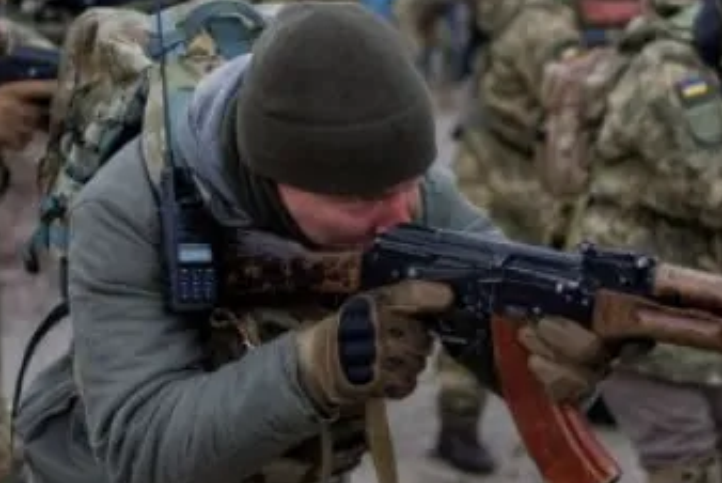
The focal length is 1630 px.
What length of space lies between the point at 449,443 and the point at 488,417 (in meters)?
0.70

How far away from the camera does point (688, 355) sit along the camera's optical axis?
4.01 meters

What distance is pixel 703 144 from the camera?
4.07m

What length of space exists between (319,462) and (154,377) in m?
0.32

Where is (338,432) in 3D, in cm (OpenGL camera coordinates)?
(-4, -30, -256)

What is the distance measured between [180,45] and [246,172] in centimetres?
37

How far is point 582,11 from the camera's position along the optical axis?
244 inches

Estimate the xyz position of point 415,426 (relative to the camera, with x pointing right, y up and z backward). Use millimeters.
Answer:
(219, -741, -6514)

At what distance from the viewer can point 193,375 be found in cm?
239

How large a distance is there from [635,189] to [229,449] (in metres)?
2.24

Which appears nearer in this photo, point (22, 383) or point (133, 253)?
point (133, 253)

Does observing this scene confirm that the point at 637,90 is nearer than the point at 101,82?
No

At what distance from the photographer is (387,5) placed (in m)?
12.6

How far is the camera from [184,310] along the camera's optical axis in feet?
7.82

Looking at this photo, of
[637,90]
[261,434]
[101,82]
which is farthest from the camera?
[637,90]

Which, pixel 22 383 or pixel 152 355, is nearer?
pixel 152 355

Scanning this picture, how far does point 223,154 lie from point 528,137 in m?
4.17

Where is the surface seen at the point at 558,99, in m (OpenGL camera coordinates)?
(0.67, 0.48, -5.50)

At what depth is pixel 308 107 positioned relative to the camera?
2182mm

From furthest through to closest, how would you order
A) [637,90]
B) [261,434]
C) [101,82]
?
1. [637,90]
2. [101,82]
3. [261,434]

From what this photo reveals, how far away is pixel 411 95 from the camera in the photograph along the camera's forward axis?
2.25m

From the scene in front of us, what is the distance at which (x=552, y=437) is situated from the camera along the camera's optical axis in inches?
103

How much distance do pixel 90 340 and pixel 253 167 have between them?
37 cm
